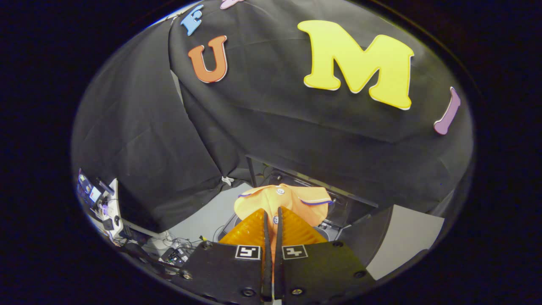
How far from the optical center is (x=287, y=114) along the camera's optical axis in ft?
1.78

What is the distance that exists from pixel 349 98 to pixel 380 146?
26.4 cm

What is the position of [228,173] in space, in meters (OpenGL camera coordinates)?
(-0.450, -0.218, -1.270)

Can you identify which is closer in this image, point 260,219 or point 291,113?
point 260,219

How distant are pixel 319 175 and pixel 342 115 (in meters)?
0.49

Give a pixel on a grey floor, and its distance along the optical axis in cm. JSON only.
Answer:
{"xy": [207, 216], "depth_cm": 105.5}

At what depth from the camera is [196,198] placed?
1.14 meters

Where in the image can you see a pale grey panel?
(402, 237)

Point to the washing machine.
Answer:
(338, 216)

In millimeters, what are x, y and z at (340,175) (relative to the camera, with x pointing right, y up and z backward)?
(373, -139, -709)

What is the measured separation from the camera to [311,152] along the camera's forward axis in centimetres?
67.4

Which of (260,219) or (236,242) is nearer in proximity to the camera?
(236,242)

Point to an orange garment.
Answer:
(281,199)

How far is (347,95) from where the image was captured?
355 millimetres

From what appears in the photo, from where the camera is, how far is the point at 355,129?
0.44m

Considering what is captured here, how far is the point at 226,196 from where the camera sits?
1.24 meters

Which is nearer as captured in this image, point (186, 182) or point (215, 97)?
point (215, 97)

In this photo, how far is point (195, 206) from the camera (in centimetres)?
111.3

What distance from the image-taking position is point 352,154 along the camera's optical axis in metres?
0.55

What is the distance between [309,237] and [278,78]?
0.51 m

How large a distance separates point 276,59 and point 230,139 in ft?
2.32
